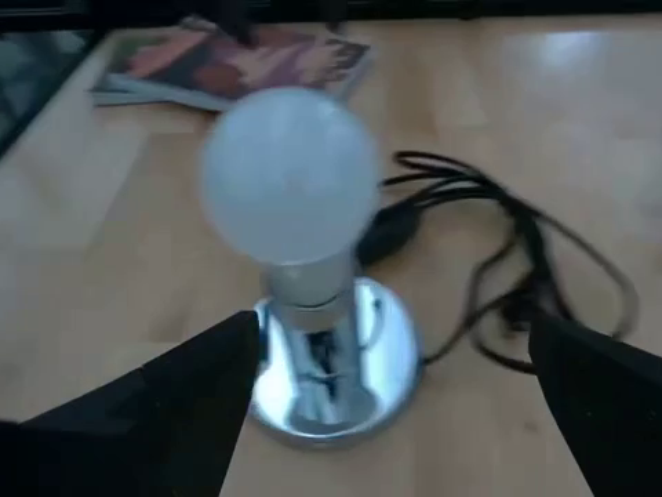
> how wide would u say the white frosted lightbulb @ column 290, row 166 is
About 5.8 centimeters.
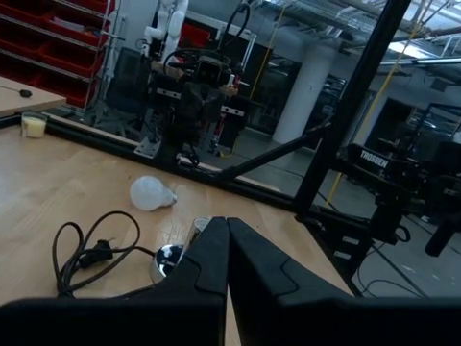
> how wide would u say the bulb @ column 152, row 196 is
About 6.3 centimeters.
